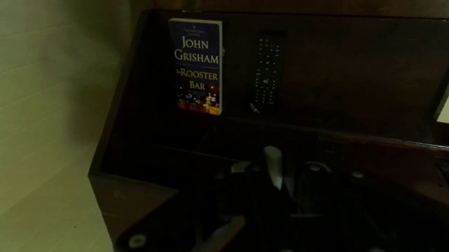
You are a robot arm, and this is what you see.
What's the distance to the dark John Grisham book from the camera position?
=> Approx. 19.4 inches.
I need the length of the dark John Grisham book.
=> Approx. 7.6 inches.
